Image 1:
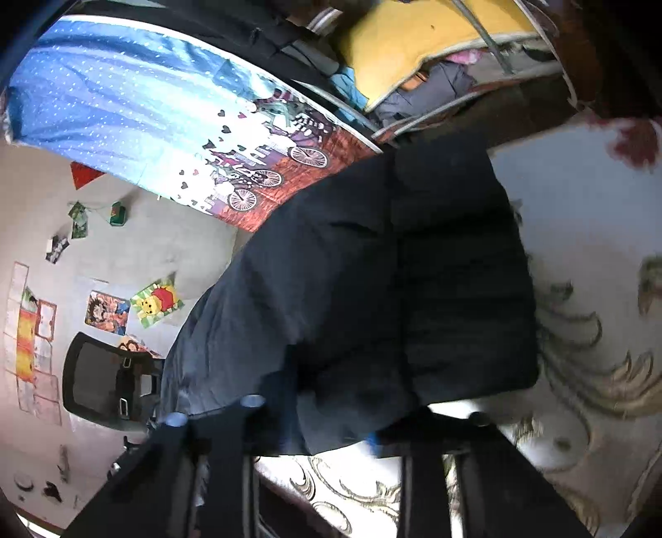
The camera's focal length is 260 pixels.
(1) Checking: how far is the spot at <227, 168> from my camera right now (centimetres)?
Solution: 66.9 cm
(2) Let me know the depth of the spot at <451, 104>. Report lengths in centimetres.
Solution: 44.7 cm
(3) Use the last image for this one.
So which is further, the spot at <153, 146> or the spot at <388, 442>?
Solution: The spot at <153, 146>
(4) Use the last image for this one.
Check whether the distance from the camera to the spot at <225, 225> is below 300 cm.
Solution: Yes
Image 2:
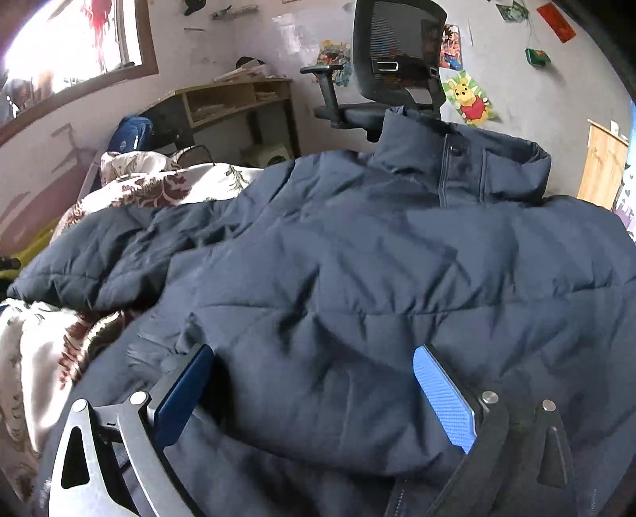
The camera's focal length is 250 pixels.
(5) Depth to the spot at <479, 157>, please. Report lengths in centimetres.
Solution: 22.3 cm
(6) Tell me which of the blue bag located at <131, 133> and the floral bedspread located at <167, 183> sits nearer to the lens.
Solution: The floral bedspread
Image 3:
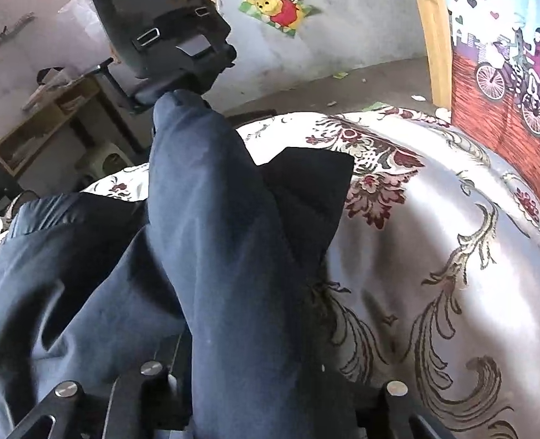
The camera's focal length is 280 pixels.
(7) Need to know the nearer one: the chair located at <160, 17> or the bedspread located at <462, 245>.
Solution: The bedspread
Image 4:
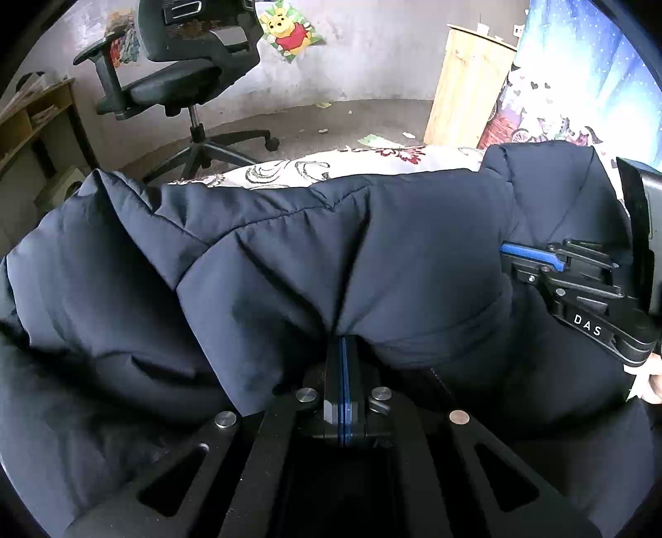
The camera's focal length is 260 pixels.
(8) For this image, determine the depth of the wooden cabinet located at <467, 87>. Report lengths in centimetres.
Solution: 76.8 cm
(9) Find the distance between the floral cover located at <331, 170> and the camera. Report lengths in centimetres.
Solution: 19.6 cm
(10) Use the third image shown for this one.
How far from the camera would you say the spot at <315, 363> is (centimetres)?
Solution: 7.7 cm
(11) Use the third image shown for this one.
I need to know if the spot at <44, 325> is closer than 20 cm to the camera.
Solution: Yes
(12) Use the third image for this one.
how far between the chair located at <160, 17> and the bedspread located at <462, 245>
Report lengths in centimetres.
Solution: 101.5 cm
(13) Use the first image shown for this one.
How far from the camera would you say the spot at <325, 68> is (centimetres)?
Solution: 47.2 cm
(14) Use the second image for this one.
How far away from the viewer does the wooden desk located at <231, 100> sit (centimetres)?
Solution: 82.2 cm
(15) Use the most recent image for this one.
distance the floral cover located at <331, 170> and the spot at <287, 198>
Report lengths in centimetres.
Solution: 8.3 cm
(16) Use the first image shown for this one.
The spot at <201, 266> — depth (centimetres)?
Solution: 186.6 cm
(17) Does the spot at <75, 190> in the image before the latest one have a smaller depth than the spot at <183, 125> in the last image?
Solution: No
